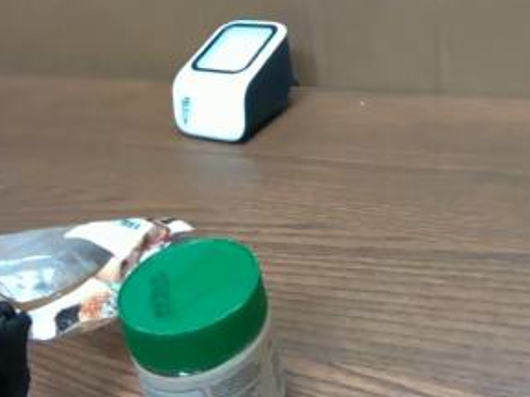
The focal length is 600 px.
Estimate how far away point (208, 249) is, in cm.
29.6
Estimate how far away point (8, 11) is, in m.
0.892
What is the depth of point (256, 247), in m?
0.433
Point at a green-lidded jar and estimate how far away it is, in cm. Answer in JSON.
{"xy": [192, 300], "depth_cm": 26.3}
